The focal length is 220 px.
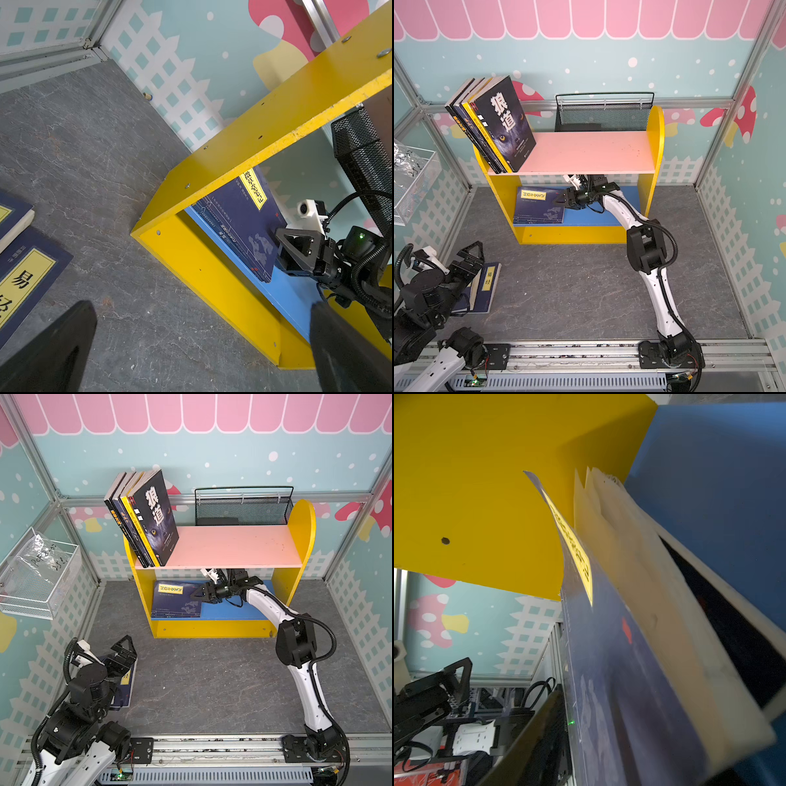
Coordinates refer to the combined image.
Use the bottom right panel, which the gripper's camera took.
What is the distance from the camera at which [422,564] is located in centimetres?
20.7

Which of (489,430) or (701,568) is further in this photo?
(489,430)

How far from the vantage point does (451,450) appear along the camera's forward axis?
0.16 m

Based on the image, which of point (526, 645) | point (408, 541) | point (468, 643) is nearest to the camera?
point (408, 541)

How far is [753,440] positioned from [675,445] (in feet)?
0.20

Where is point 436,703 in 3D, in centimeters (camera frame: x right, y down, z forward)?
(-24.5, 17.2, 39.2)

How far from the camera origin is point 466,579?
0.730ft

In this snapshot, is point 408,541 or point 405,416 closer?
point 405,416

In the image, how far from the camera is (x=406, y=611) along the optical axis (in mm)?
644

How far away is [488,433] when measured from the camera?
16.2 cm

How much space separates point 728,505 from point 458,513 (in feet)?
0.64

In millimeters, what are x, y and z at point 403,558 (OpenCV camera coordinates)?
(-154, -25, 201)

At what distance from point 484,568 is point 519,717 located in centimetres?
40.2

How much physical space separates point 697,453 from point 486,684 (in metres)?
0.93

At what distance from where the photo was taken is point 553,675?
2.291ft

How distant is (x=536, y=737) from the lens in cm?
7.3

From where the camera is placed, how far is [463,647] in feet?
2.51

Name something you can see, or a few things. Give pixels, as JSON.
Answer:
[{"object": "navy book", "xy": [611, 665]}]
